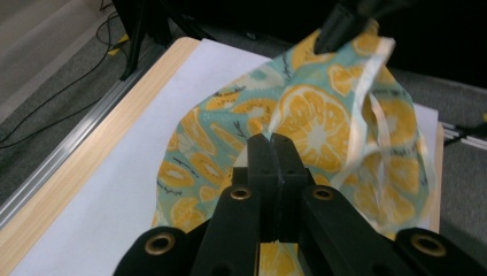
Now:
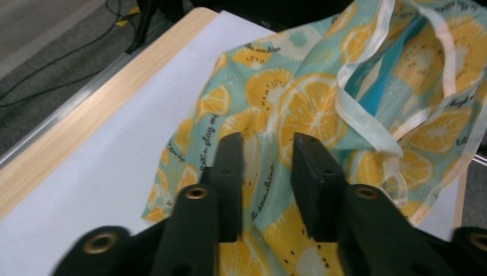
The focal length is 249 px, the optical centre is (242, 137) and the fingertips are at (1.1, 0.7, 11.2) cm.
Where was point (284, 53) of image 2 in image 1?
[250, 88]
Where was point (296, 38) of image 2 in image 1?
[257, 75]
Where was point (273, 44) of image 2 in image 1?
[238, 85]
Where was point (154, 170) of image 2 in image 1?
[154, 199]
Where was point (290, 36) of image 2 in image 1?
[250, 75]
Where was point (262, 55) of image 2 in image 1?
[231, 96]
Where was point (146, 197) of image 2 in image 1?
[149, 222]
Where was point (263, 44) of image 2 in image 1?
[229, 89]
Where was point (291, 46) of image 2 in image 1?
[254, 81]
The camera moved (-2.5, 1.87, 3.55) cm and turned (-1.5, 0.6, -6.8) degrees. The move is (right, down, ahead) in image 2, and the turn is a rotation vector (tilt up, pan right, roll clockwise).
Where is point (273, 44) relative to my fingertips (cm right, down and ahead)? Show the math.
Same point in image 1: (238, 85)
Lens distortion: small
With the camera's turn undone = (238, 85) rotated by (1.5, -0.6, 6.8) degrees = (242, 78)
Disparity in y = 78 − 44 = 34 px
Pixels from centre = 78 − 137 = -59 px
Depth = (focal length × move down − pixels from centre × move ahead) ÷ disparity = (249 × 1.87 − (-59) × 3.55) ÷ 34 = (465.63 − (-209.45)) ÷ 34 = 675.08 ÷ 34 = 19.9 cm
Right of the camera = (x − centre x) × depth ÷ focal length = (273 − 242) × 19.9 ÷ 249 = 2.5 cm
Down from the camera = (y − centre y) × depth ÷ focal length = (44 − 137) × 19.9 ÷ 249 = -7.4 cm
Offset = (right, down, depth) − fingertips = (2.5, -7.4, 19.9) − (1.1, 0.7, 11.2) = (1.4, -8.1, 8.7) cm
Between the fingers? no
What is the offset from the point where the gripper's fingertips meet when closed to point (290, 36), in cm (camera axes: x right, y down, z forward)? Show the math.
Same point in image 1: (250, 75)
Lens distortion: small
With the camera's turn undone = (250, 75) rotated by (1.5, -0.6, 6.8) degrees = (255, 69)
Disparity in x = 255 − 290 = -35 px
Pixels from centre = 255 − 242 = 13 px
Depth = (focal length × move right − pixels from centre × move ahead) ÷ disparity = (249 × (-2.5) − 13 × 3.55) ÷ (-35) = (-622.5 − 46.15) ÷ (-35) = -668.65 ÷ (-35) = 19.1 cm
Right of the camera = (x − centre x) × depth ÷ focal length = (290 − 242) × 19.1 ÷ 249 = 3.7 cm
Down from the camera = (y − centre y) × depth ÷ focal length = (36 − 137) × 19.1 ÷ 249 = -7.7 cm
Offset = (right, down, depth) − fingertips = (3.7, -7.7, 19.1) − (1.1, 0.7, 11.2) = (2.6, -8.4, 7.9) cm
Between the fingers? no
